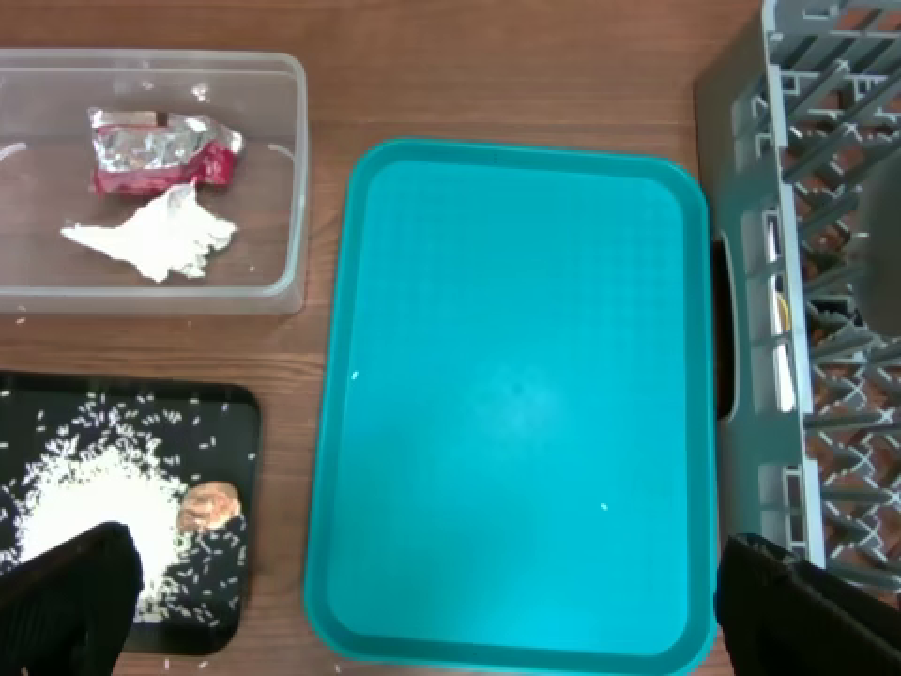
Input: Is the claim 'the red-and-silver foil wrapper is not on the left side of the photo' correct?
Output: No
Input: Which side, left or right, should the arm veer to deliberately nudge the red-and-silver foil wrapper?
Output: Left
